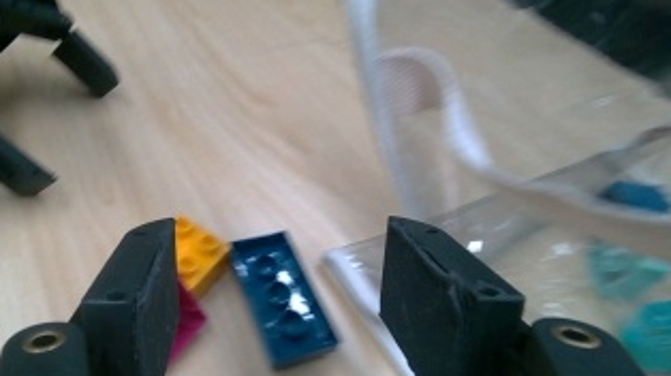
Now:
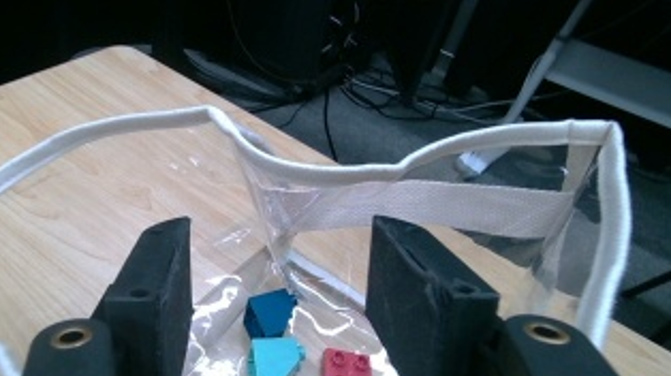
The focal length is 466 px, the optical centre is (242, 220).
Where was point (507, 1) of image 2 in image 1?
out of view
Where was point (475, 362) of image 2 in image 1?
on the gripper
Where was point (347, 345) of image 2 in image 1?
out of view
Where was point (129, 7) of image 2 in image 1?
out of view
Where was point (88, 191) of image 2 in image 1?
hidden
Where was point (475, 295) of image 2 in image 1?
on the gripper
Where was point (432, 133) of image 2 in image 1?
out of view
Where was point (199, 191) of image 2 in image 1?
[515, 90]
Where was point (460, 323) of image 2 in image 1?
on the gripper
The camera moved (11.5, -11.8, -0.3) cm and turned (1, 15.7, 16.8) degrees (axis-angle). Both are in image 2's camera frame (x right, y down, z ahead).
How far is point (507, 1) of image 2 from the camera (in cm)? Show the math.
Same point in image 1: out of view, so can't triangulate
Estimated depth ≈ 166.2 cm
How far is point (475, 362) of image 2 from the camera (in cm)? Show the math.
Same point in image 1: it moves with the camera, so can't triangulate
Estimated depth ≈ 7.3 cm
